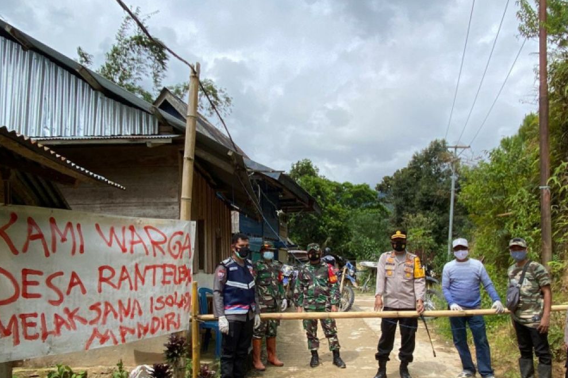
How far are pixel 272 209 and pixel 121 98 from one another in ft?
28.7

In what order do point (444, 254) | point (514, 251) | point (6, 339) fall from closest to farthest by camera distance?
point (6, 339) < point (514, 251) < point (444, 254)

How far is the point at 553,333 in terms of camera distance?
539 centimetres

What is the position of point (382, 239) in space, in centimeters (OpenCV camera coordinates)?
(687, 351, 3076)

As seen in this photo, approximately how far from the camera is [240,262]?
5.18m

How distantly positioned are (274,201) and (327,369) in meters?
8.31

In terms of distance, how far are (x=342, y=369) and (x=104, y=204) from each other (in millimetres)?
4271

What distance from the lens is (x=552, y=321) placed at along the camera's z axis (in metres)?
5.55

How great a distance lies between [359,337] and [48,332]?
687 cm

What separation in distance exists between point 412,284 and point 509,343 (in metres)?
2.24

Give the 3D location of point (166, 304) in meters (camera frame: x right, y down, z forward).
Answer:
(-1.14, 1.13, 4.40)

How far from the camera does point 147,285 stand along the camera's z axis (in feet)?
13.8

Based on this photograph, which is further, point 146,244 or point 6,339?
point 146,244

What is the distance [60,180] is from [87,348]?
1379mm

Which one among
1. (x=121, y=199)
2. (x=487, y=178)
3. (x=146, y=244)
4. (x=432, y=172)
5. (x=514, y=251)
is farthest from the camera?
(x=432, y=172)

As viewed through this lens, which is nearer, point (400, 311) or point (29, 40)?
point (400, 311)

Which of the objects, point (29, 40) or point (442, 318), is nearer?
point (29, 40)

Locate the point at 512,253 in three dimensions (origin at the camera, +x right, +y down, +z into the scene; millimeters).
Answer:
(2661, 754, 5067)

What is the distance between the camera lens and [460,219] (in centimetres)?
2798

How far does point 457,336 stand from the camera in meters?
5.72

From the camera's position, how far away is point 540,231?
23.2ft

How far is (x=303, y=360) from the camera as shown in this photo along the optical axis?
7071mm

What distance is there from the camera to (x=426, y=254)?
2058 centimetres
